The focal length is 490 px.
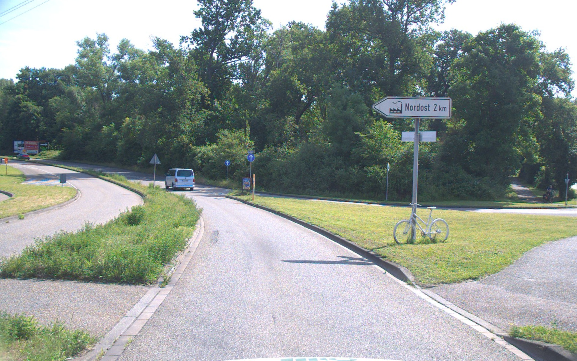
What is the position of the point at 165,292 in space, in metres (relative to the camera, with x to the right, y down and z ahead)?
(-1.85, 1.59, 7.06)

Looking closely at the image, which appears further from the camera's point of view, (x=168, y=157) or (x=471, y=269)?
(x=168, y=157)

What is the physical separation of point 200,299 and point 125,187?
40.5 metres

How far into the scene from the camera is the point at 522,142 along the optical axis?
44.3 m

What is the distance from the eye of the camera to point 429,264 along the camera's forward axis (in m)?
9.32

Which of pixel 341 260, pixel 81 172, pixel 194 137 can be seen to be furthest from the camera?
pixel 81 172

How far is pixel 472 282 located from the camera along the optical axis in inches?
311

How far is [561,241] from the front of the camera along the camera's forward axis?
13434 millimetres

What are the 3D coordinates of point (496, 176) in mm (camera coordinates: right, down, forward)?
(19267, -119, 46075)

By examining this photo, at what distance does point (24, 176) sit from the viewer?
64.7 metres

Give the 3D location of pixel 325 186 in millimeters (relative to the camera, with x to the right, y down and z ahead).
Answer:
(2897, 786, 44189)

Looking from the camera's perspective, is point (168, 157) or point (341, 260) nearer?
point (341, 260)

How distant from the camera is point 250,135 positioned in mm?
65185

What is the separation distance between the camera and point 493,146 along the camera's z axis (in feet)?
143

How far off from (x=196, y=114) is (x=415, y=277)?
68.5m

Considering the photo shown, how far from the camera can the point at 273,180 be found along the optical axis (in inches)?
1969

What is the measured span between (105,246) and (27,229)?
7.77 meters

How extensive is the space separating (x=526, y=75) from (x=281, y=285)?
42.6m

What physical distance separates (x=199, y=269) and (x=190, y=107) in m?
65.6

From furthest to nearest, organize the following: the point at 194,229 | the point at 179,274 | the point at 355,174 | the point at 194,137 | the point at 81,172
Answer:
the point at 81,172
the point at 194,137
the point at 355,174
the point at 194,229
the point at 179,274

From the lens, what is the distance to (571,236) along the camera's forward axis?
1529 cm

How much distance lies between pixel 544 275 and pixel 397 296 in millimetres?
3155
